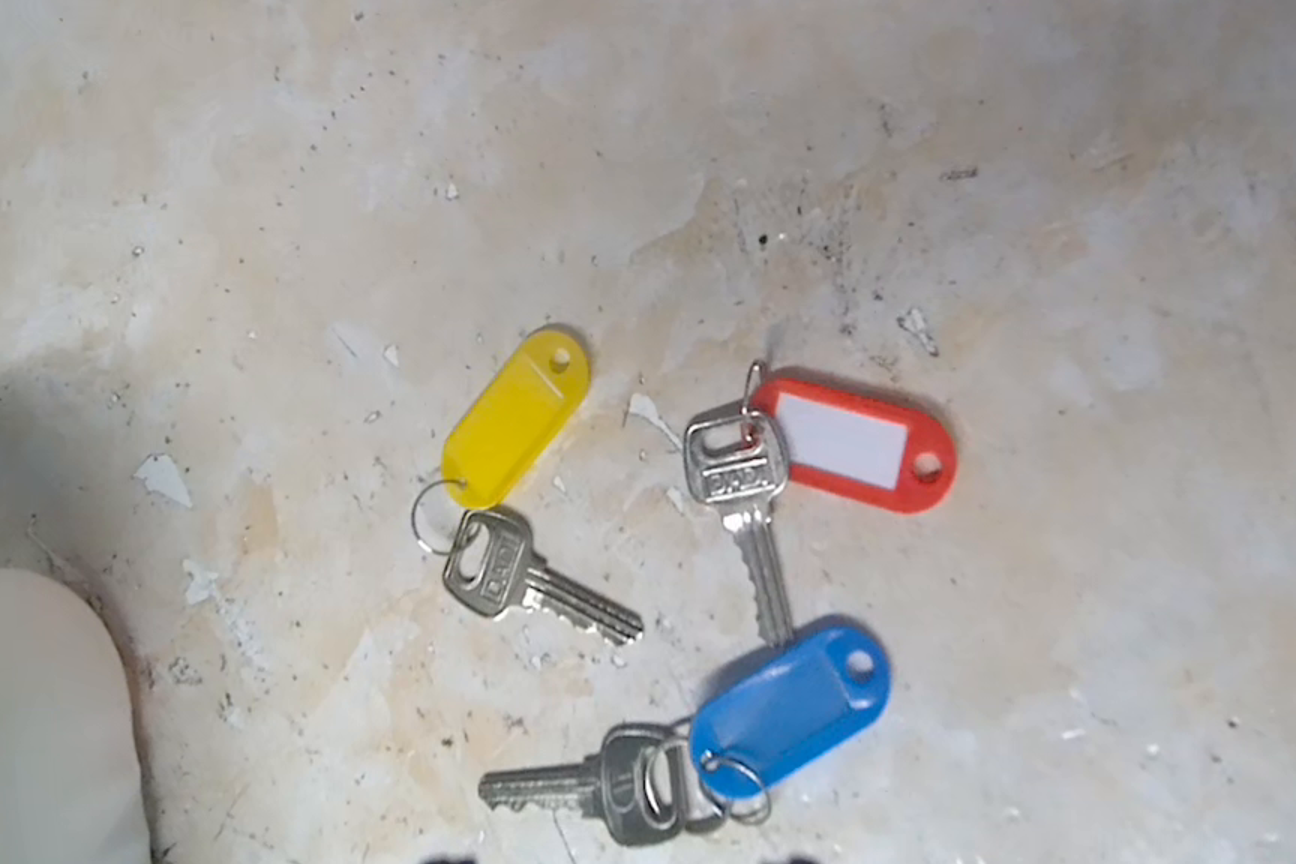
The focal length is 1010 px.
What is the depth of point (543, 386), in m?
0.25
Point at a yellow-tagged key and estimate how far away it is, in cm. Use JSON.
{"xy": [537, 387], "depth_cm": 25.3}
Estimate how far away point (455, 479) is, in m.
0.26
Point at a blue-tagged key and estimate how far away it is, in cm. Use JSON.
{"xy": [818, 693], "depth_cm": 22.6}
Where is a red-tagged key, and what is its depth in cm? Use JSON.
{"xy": [867, 444], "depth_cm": 22.8}
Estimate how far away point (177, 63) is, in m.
0.30
